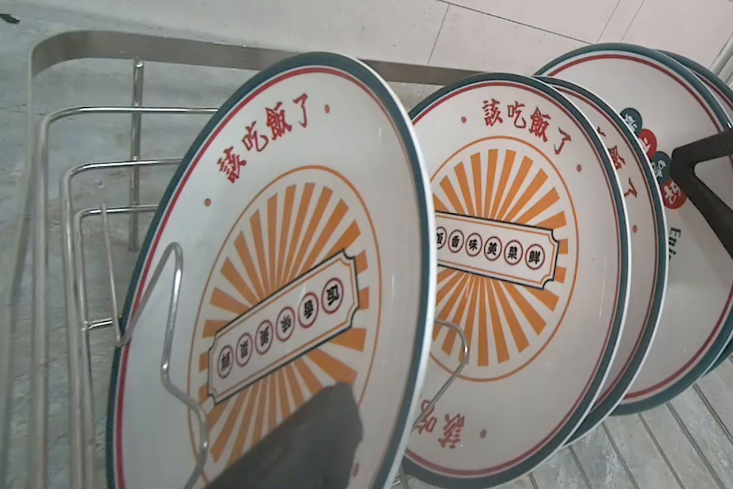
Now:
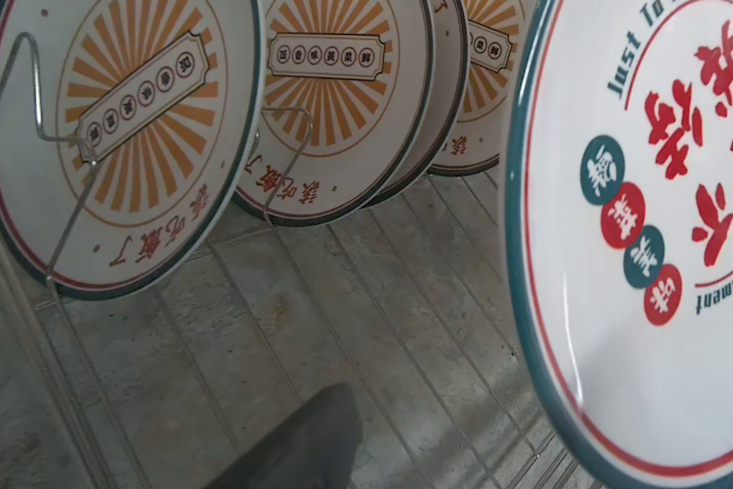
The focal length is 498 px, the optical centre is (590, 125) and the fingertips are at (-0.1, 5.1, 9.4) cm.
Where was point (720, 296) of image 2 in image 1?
out of view
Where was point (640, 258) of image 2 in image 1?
out of view
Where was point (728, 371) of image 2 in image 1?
out of view
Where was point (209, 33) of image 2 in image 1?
[364, 258]
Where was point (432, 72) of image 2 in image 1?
[626, 293]
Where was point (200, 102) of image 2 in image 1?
[340, 353]
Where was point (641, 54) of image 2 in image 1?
out of view
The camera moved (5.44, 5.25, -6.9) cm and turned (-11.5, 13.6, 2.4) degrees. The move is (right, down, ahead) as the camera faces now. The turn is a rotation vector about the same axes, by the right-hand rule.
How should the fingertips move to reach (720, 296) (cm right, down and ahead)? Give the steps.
Same point in image 1: out of view, so can't triangulate
Depth ~ 17.9 cm
Right of the camera ~ 4.7 cm
Down from the camera ~ 5.7 cm
From the fingertips = (right, down, depth) - fingertips = (4.7, 5.7, 17.9) - (-0.1, 5.1, 9.4) = (4.8, 0.6, 8.5) cm
Between the fingers? no
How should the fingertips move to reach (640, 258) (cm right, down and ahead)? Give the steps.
Same point in image 1: out of view, so can't triangulate
Depth ~ 15.2 cm
Right of the camera ~ 1.5 cm
Down from the camera ~ 3.8 cm
From the fingertips = (right, down, depth) - fingertips = (1.5, 3.8, 15.2) - (-0.1, 5.1, 9.4) = (1.6, -1.3, 5.8) cm
Between the fingers? no
